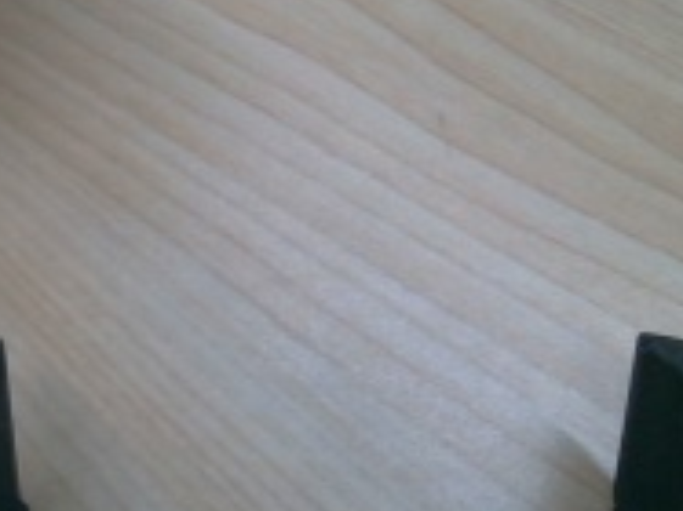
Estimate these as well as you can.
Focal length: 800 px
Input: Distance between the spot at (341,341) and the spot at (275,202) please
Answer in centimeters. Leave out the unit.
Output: 2.6
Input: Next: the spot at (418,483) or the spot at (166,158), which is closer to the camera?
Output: spot at (418,483)
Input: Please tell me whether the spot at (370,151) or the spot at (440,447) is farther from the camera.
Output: spot at (370,151)
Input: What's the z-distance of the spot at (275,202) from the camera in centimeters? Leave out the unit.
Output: 12.5
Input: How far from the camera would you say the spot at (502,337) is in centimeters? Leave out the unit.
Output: 11.6
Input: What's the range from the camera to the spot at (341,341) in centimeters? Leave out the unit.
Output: 11.3
